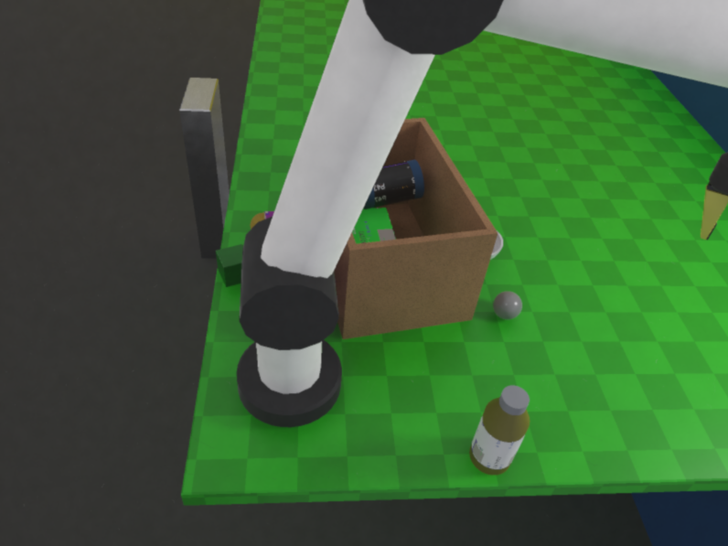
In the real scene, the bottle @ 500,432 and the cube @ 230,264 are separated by 456 millimetres, point to point.
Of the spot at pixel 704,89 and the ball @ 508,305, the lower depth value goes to the ball @ 508,305.
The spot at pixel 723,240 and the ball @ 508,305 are 507 millimetres apart.
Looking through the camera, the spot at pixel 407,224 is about 1049 millimetres away.
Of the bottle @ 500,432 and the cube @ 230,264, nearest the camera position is the bottle.
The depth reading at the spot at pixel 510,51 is 1634 millimetres.
